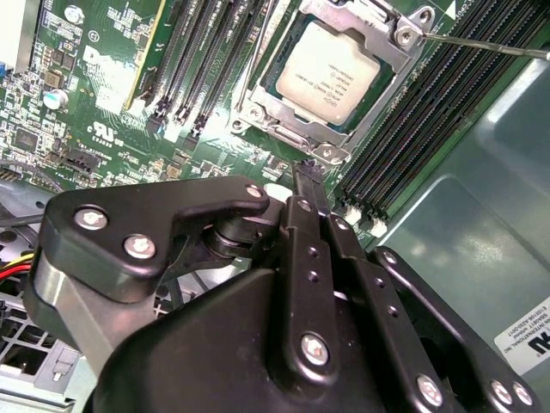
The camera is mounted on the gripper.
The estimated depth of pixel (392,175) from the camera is 208 millimetres.
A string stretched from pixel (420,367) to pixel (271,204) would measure 73 millimetres.
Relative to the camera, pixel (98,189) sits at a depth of 80 millimetres.
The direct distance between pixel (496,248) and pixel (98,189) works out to 162 millimetres.
